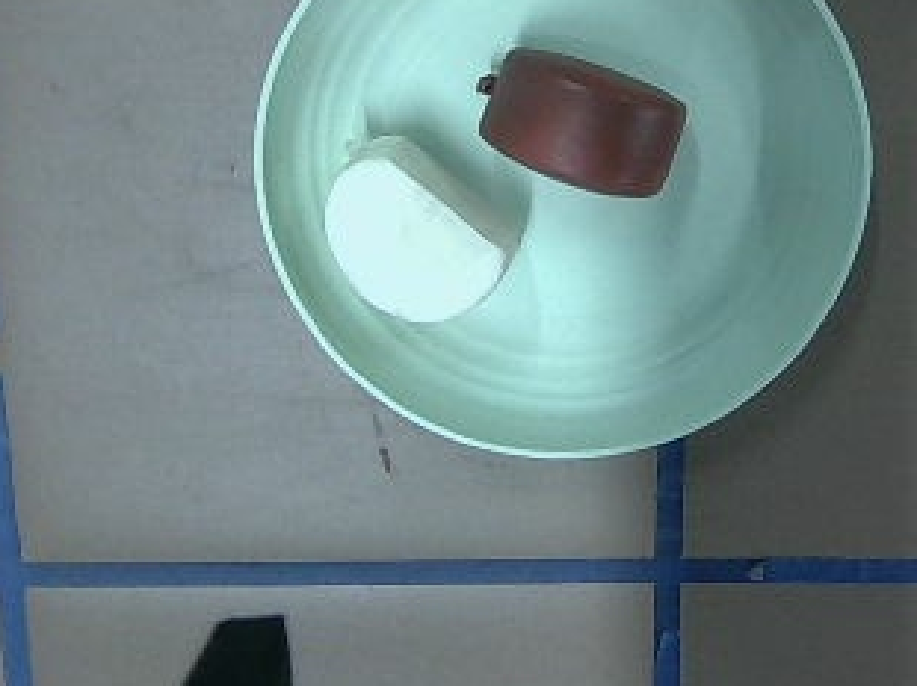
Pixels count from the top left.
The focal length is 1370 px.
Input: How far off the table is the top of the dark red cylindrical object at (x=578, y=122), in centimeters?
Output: 4.5
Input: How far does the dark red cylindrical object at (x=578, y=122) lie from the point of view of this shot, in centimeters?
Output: 42.3
